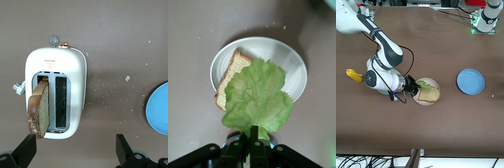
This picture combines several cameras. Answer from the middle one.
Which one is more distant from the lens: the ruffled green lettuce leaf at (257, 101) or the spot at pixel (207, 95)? spot at pixel (207, 95)
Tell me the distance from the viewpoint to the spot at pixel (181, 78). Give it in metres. 0.335
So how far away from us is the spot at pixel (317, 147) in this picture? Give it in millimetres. 509
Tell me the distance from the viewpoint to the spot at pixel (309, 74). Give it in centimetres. 29.1
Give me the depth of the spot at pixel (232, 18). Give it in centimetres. 23.1
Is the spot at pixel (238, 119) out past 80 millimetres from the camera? yep
